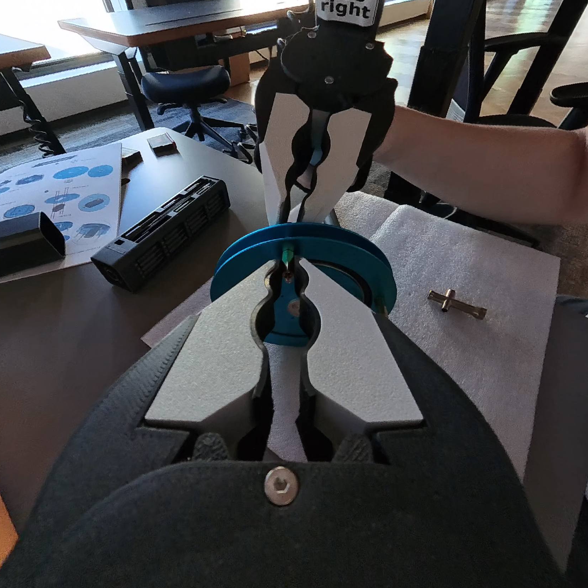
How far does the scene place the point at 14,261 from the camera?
0.981 feet

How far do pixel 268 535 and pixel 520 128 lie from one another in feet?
1.196

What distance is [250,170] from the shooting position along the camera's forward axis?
0.443 m

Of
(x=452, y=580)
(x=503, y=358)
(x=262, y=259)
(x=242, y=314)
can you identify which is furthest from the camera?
(x=503, y=358)

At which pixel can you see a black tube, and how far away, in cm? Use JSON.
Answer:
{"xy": [6, 244], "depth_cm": 28.4}

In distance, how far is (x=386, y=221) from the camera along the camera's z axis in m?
0.340

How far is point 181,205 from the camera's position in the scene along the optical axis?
12.46 inches

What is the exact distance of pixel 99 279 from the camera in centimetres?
30.2

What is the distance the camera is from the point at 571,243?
1.327 meters

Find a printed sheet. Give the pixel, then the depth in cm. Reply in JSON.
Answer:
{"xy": [53, 189], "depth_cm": 40.3}

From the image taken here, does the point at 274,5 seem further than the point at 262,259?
Yes

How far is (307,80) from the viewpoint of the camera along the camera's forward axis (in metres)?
0.182

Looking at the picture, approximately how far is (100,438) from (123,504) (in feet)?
0.062

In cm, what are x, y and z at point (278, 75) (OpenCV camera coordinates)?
(-1.0, -14.7, 18.7)

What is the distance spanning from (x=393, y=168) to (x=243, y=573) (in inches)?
13.08

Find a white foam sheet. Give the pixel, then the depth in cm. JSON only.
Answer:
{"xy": [465, 332], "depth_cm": 24.1}

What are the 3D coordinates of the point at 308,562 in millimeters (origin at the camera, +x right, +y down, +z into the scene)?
(2, 39, 43)

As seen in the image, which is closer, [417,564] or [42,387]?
[417,564]

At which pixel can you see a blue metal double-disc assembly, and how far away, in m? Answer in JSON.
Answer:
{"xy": [303, 240], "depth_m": 0.144}

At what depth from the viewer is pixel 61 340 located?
255 mm

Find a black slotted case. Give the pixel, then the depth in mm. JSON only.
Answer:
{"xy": [167, 230], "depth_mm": 297}

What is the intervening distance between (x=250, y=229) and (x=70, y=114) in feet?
10.510
